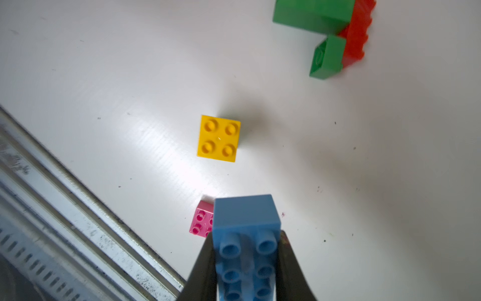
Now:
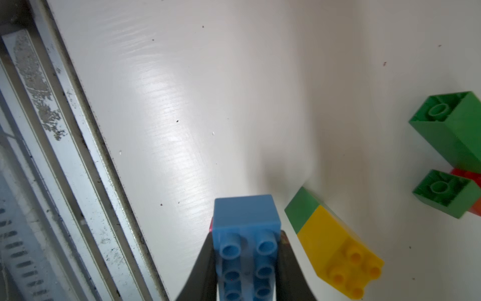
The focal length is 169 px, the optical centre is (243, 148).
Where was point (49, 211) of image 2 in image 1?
[44, 228]
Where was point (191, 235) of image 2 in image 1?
[151, 198]
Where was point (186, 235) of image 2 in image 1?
[148, 200]
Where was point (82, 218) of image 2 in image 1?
[71, 224]
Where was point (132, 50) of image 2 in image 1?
[43, 85]
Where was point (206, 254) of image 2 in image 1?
on the gripper
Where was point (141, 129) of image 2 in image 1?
[77, 137]
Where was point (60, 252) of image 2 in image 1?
[66, 255]
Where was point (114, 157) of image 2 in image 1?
[69, 167]
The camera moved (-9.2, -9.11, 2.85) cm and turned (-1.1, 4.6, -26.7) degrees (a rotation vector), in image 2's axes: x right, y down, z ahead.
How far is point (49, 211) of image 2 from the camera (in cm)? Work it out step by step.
In image 1: (44, 228)
Lens distortion: small
With the camera's turn undone = (44, 228) rotated by (1.1, -4.6, 26.7) degrees = (-7, 121)
Disparity in y = 121 - 211 = -90 px
Pixels from centre = 121 - 148 = -27 px
Depth = (focal length * move down - pixels from centre * move ahead) / disparity = (169 * (-9.11) - (-27) * 2.85) / (-90) = (-1539.59 - (-76.95)) / (-90) = -1462.64 / (-90) = 16.3 cm
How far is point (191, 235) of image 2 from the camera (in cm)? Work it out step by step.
In image 1: (151, 198)
Lens distortion: small, but non-square pixels can throw off triangulation
Depth ≈ 17.6 cm
